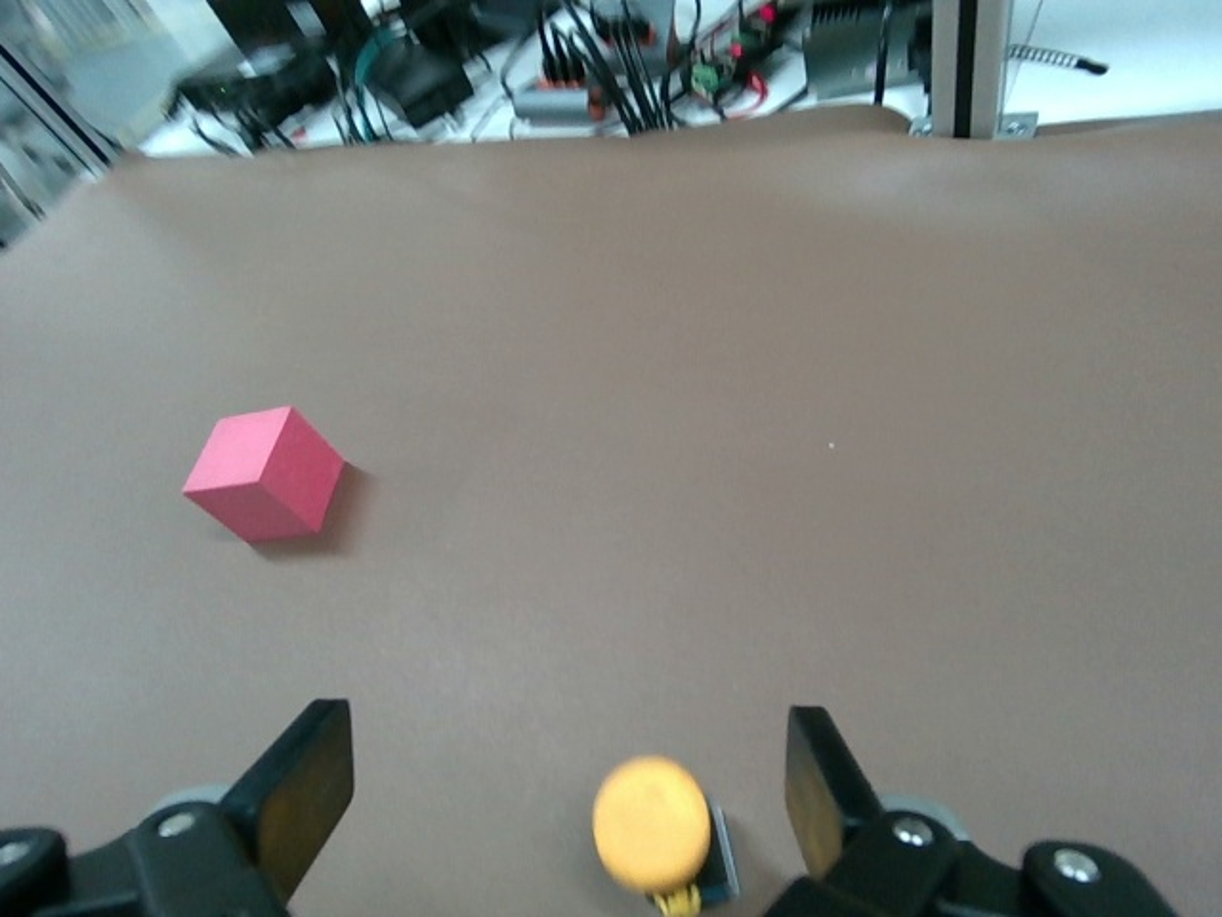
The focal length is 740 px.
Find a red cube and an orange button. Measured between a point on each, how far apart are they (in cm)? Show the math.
Red cube: at (264, 472), depth ≈ 43.3 cm
Orange button: at (650, 824), depth ≈ 23.4 cm
Difference across the image ≈ 24.4 cm
Depth difference = 43.3 − 23.4 = 19.9 cm
Straight-line distance = √(difference across the image² + depth difference²) = √(24.4² + 19.9²) = 31.5 cm
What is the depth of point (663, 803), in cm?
23.6
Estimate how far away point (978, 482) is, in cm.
35.2
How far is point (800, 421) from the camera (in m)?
0.41
